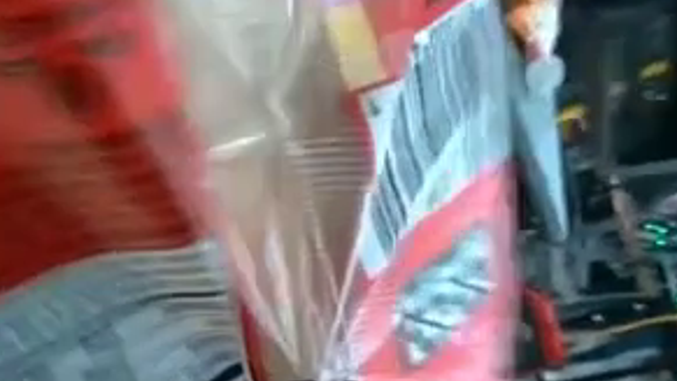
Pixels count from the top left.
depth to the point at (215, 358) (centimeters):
12
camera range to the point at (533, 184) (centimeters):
76
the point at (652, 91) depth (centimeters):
18
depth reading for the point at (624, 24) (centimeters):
17
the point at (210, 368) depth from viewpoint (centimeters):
12
